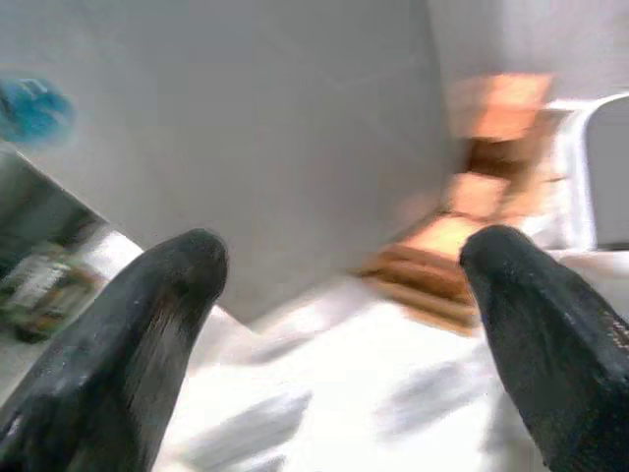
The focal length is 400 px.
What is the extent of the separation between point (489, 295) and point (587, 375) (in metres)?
0.030

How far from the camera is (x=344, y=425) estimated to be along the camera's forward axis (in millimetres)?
779

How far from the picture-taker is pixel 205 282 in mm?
86

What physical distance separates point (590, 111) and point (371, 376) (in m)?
0.596

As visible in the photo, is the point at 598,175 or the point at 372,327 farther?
the point at 372,327

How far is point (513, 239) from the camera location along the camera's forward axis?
87 mm

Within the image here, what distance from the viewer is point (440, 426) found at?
2.324ft

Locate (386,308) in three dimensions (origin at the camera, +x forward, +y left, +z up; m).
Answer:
(0.875, -0.164, -0.169)

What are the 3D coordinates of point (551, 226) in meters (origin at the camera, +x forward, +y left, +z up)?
(0.849, -0.519, 0.012)

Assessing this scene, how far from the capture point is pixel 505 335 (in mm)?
82

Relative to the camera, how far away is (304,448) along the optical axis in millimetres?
784

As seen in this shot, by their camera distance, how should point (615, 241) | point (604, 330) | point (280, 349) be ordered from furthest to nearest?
point (280, 349) → point (615, 241) → point (604, 330)

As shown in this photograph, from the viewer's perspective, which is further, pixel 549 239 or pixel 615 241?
pixel 549 239

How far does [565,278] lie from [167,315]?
7.2cm

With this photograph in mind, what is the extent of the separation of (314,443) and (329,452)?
0.121ft

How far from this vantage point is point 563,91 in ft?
2.893

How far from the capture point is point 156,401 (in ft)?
0.230

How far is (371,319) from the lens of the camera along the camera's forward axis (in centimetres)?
87.4

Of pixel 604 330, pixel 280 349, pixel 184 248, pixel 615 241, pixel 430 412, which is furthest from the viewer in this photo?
pixel 280 349

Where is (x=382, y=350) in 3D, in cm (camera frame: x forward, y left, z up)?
(82.9, -14.7, -25.0)

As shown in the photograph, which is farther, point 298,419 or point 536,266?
point 298,419
